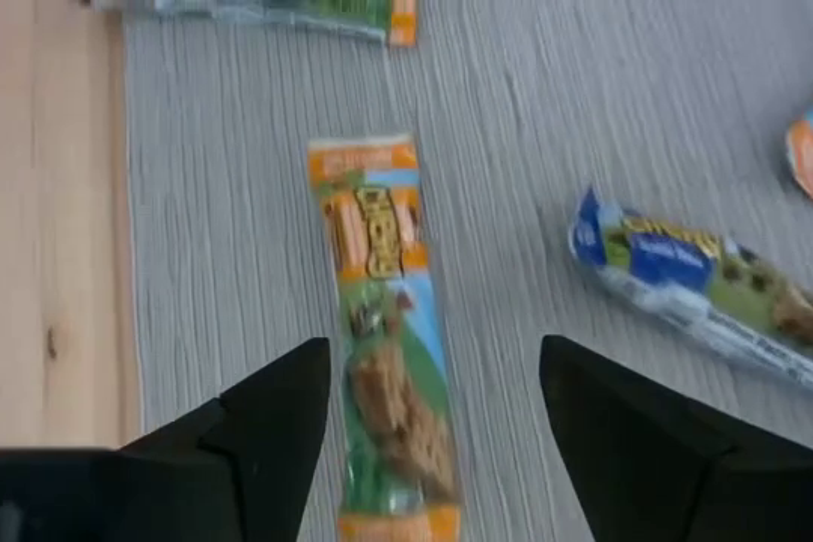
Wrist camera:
Question: If the blue bar located at (708, 285) were dragged vertically to the bottom of the photo, would the bottom-right quarter contain it?
Answer: Yes.

Question: In the camera image, the green-orange bar located at (386, 347) is absent from which side of the blue bar located at (708, 285): left or right?
Answer: Right.

